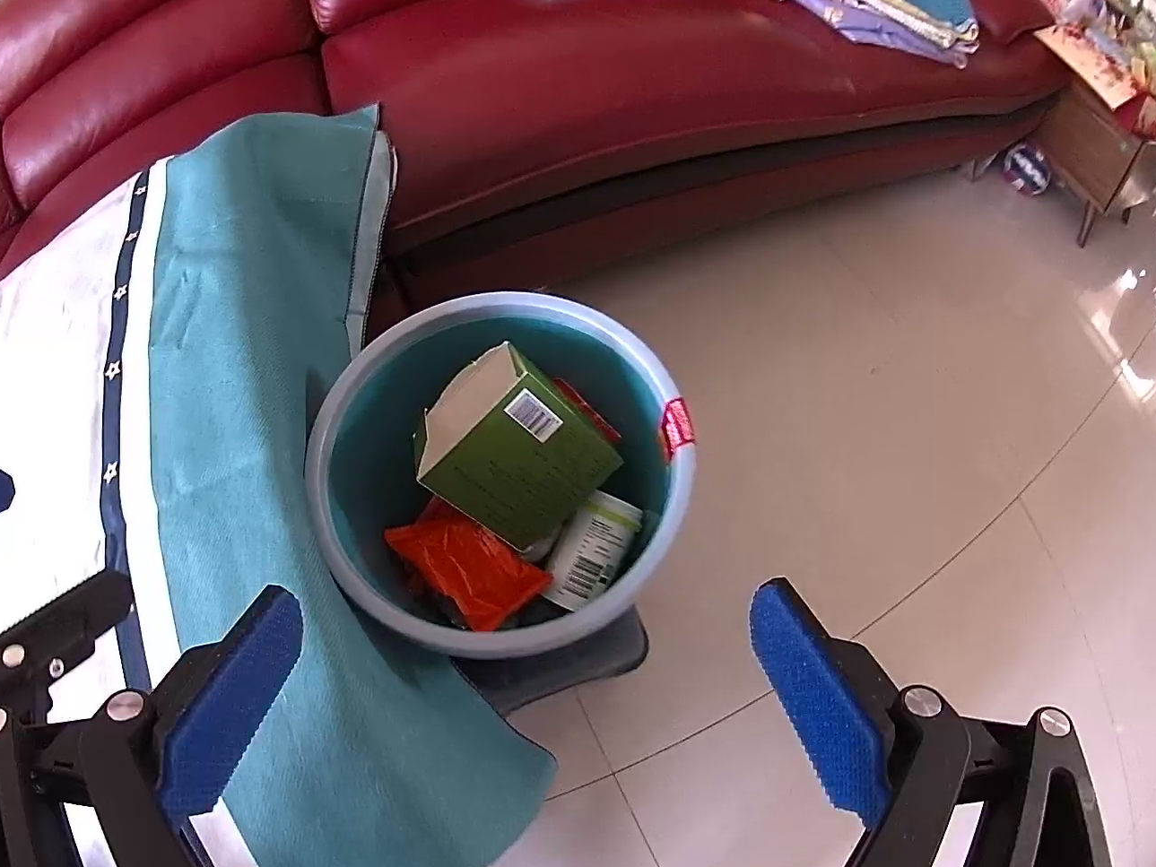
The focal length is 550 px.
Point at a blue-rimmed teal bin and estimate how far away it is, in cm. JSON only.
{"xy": [320, 467], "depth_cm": 32.2}
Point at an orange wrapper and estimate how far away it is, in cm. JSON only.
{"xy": [471, 564], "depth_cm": 37.4}
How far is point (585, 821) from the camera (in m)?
0.562
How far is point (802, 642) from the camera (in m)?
0.086
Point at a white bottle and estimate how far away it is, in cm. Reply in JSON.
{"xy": [592, 547], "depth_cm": 38.6}
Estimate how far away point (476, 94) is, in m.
0.544
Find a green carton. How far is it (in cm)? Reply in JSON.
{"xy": [525, 467], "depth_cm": 34.1}
